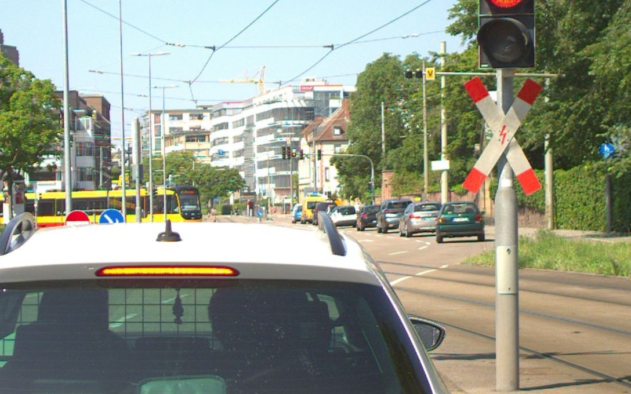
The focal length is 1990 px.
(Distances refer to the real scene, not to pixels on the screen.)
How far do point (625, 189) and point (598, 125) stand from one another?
9549 millimetres

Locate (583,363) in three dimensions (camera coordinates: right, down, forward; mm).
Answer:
(2245, 1385, 16778)

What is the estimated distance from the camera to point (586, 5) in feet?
195

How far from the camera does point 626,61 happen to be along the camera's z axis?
53.6m

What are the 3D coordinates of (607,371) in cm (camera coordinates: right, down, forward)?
(232, 138, 1593)

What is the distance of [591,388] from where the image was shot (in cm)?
1435

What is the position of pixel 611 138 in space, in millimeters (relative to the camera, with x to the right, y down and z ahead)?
(8919, -1767, 60459)

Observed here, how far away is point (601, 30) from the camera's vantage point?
61099 mm

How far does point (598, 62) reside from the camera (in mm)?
62483

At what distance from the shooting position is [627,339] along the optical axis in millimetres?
19311

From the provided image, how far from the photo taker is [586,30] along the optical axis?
59.7m

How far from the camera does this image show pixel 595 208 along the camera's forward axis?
76.1 m

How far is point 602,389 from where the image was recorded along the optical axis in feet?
46.9

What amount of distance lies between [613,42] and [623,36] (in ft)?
1.75
